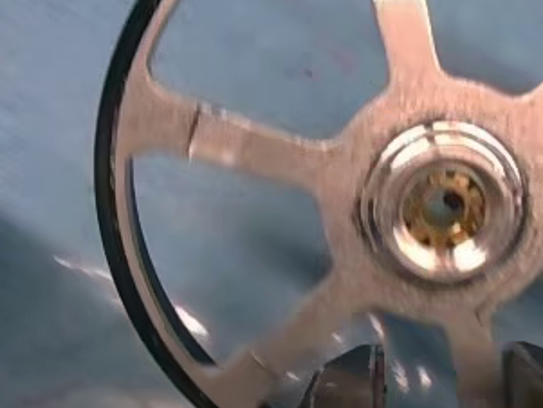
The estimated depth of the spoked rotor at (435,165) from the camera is 8.7 centimetres.
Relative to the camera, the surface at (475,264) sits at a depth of 9.0 centimetres.
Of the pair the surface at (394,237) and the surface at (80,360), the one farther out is the surface at (80,360).
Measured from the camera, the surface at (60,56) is 16.9 centimetres away.
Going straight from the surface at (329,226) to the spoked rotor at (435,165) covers 1.5 centimetres.
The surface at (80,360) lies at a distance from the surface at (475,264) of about 7.7 centimetres.
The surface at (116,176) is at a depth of 10.6 centimetres.
